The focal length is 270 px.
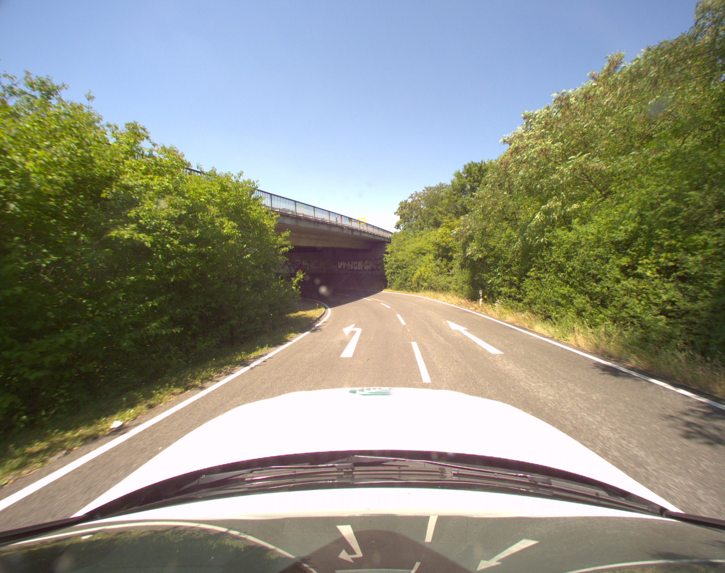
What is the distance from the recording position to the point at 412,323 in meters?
10.5

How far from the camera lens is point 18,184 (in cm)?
305

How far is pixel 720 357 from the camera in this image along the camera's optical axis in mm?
4301

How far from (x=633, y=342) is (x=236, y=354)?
8.40m

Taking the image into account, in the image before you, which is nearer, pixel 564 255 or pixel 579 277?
pixel 579 277

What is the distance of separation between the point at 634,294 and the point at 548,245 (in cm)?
372

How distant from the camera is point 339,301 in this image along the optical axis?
23337mm

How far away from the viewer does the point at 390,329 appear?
30.4ft

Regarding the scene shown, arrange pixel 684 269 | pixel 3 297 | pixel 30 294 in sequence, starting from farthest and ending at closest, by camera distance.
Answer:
pixel 684 269 → pixel 30 294 → pixel 3 297

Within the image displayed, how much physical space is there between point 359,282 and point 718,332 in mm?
33781

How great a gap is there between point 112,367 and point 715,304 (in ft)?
32.4

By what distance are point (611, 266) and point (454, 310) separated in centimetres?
775

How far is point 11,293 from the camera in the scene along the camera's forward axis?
310 centimetres

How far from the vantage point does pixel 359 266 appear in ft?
138

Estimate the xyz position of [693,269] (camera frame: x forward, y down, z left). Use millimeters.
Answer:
(4740, -274, -5692)

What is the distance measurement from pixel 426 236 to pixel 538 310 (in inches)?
896

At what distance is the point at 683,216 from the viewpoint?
5.76 meters

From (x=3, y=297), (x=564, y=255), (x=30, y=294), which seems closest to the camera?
(x=3, y=297)

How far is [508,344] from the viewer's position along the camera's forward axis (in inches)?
261

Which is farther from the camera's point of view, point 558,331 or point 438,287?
point 438,287

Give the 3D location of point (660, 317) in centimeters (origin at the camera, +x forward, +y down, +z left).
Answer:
(581, 68, -627)

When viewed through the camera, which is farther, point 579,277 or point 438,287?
point 438,287

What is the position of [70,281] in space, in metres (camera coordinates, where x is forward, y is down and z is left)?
(4.28, -0.05, 4.70)
